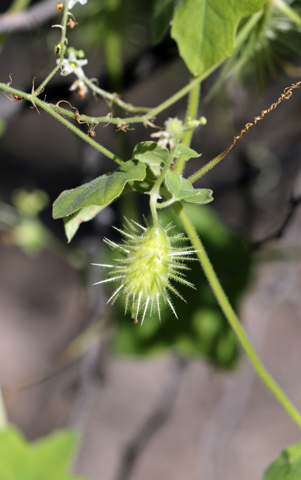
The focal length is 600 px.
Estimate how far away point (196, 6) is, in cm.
21.2
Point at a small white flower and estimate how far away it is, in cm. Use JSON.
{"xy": [169, 133], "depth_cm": 17.3}
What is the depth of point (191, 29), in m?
0.212
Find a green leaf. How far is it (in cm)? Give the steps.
Pixel: (98, 189)
Edge pixels: (52, 212), (145, 166)
Apparent size = sqrt((145 - 52)**2 + (212 - 166)**2) = 104 px
Actual size ~ 3.1 cm
Depth = focal length * actual size / apparent size = 600 * 3.1 / 104 = 17.9 cm
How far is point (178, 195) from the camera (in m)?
0.178
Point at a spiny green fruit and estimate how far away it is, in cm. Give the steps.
Pixel: (147, 267)
Edge pixels: (137, 317), (155, 226)
Apparent size = sqrt((155 - 137)**2 + (317 - 226)**2) = 93 px
Actual size ~ 2.8 cm
Depth = focal length * actual size / apparent size = 600 * 2.8 / 93 = 18.1 cm
